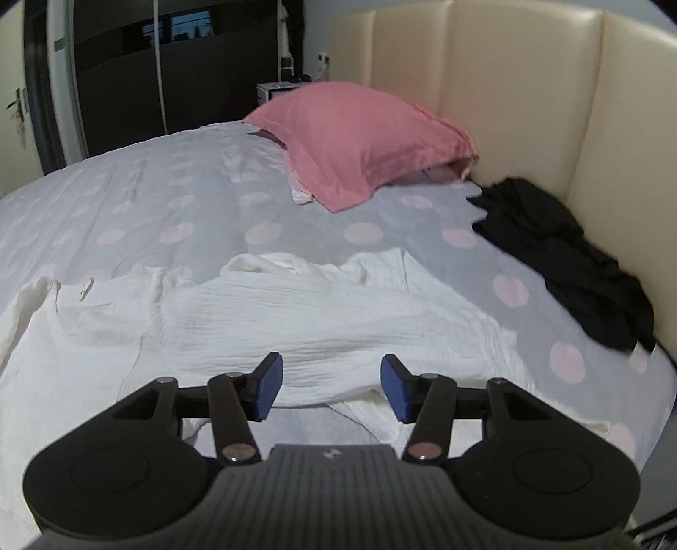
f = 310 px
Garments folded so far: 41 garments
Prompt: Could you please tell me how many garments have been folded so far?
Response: 41 garments

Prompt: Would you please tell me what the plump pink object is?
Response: A pillow

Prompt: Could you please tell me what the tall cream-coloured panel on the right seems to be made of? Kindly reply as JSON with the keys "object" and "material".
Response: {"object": "cream-coloured panel", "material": "padded leather or imitation leather"}

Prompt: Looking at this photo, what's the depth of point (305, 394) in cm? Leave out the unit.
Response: 30

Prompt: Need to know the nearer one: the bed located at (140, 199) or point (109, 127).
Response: bed located at (140, 199)

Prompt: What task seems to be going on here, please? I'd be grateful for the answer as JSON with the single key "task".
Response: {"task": "handling clothes laid out on a bed, perhaps to fold or sort them"}

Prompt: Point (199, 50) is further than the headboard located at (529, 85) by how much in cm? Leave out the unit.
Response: 109

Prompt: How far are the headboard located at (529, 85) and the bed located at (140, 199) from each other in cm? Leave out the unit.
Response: 92

